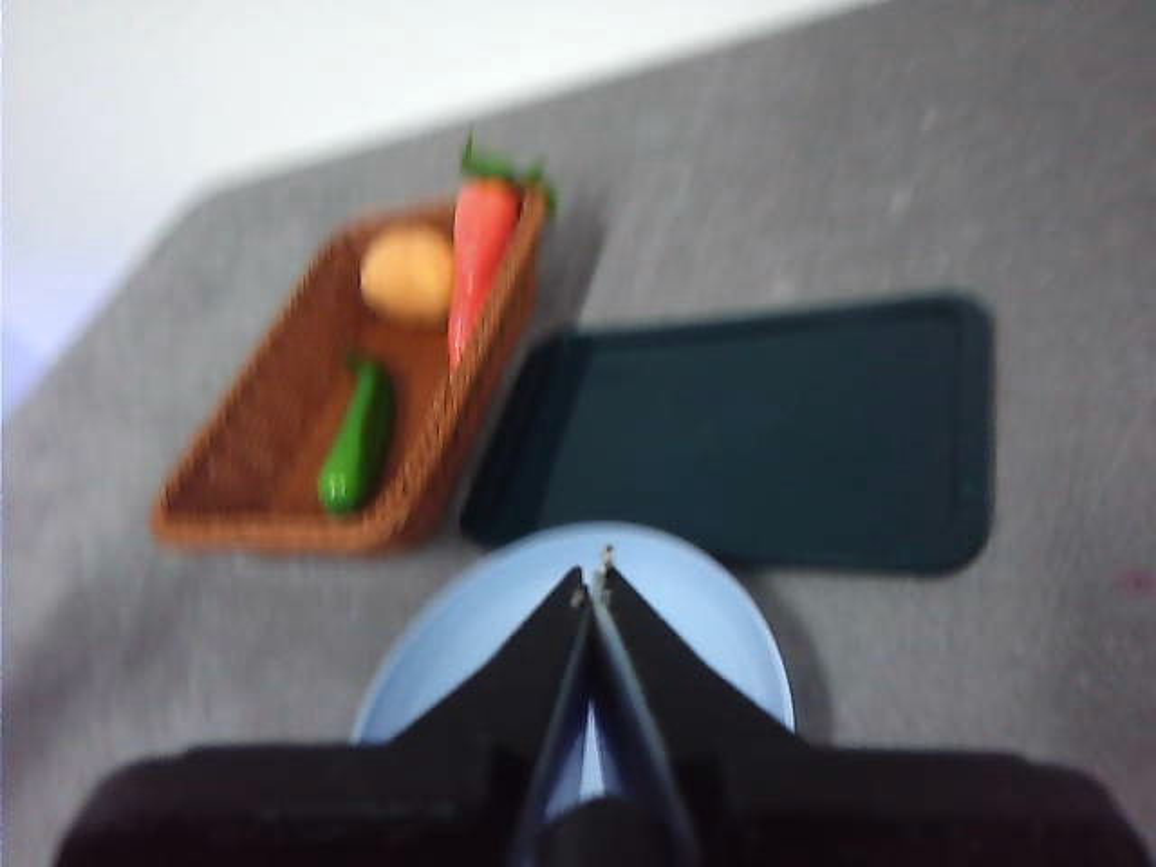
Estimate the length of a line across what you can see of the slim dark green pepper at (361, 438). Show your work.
Actual span ≈ 3.2 cm
Endpoints: (339, 433), (388, 446)
Apparent span = √((388 - 339)² + (446 - 433)²) = 51 px
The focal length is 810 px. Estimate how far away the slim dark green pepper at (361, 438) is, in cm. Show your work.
Depth = focal length × actual span / apparent span = 810 × 3.2 / 51 = 50.8 cm
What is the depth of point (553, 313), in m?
0.557
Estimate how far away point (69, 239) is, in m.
1.143
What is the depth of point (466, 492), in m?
0.481
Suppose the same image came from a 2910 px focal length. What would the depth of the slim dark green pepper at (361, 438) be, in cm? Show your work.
Depth = focal length × actual span / apparent span = 2910 × 3.2 / 51 = 182.6 cm
